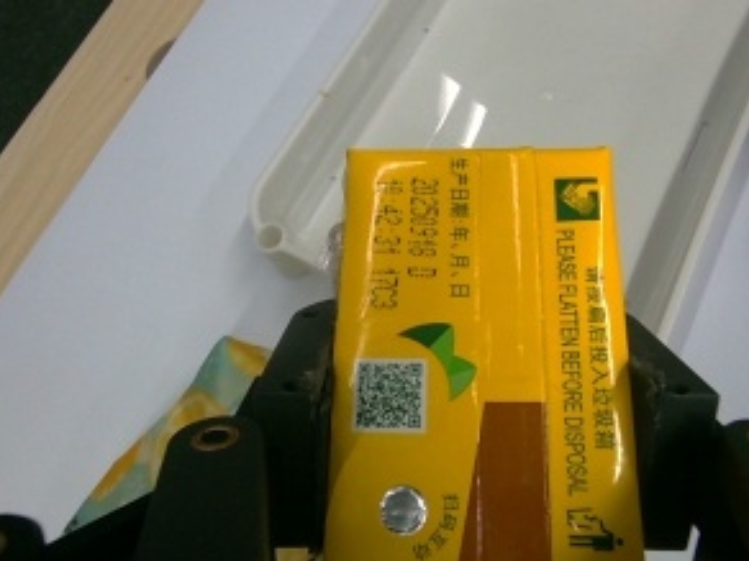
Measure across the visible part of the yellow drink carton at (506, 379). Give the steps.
Physical span ≈ 4.1 cm
Opposite edges: (337, 379), (627, 379)
Span in the image = 627 - 337 = 290 px
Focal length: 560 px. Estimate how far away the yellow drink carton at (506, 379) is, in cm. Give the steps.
Depth = focal length · physical span / span in the image = 560 · 4.1 / 290 = 7.9 cm
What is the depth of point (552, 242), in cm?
8.3
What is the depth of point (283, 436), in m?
0.072
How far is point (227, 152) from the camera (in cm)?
33.5
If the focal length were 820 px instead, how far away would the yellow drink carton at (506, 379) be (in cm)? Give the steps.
Depth = focal length · physical span / span in the image = 820 · 4.1 / 290 = 11.6 cm
